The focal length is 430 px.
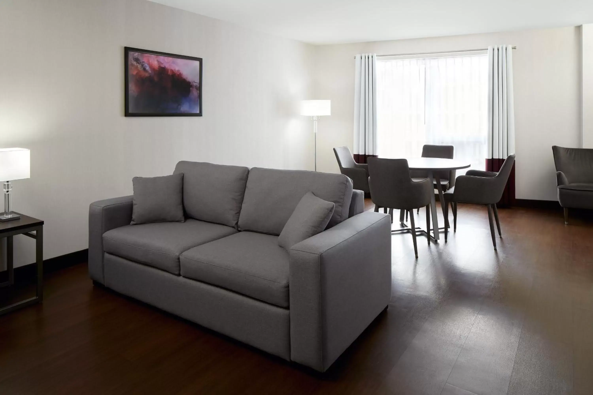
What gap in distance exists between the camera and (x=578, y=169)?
5.59 metres

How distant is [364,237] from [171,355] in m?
1.24

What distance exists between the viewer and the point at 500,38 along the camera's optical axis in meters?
6.20

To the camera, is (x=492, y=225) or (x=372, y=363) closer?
(x=372, y=363)

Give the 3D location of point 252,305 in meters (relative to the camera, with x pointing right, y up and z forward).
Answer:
(-0.24, -0.58, 2.34)

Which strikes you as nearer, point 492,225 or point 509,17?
point 492,225

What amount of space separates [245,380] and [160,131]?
322cm

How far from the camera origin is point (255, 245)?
2750 millimetres

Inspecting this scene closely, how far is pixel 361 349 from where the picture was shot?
2.39 m

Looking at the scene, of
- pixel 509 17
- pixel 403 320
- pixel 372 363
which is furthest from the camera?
pixel 509 17

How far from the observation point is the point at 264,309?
2.29 metres

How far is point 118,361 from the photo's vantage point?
90.1 inches

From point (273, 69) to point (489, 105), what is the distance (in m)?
3.18

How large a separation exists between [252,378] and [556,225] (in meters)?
4.58

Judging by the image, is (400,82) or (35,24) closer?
(35,24)

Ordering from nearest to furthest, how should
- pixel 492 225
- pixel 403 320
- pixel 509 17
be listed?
pixel 403 320 < pixel 492 225 < pixel 509 17

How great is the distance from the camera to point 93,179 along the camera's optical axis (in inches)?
157

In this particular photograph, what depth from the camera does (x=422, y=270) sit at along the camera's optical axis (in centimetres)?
367

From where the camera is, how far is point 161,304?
2.82 meters

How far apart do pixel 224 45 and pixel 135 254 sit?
3381mm

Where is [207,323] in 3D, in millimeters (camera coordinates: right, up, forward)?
(-528, -745, 2570)

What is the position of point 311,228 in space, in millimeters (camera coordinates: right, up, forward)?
(87, -176, 2484)

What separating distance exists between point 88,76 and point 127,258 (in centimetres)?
186
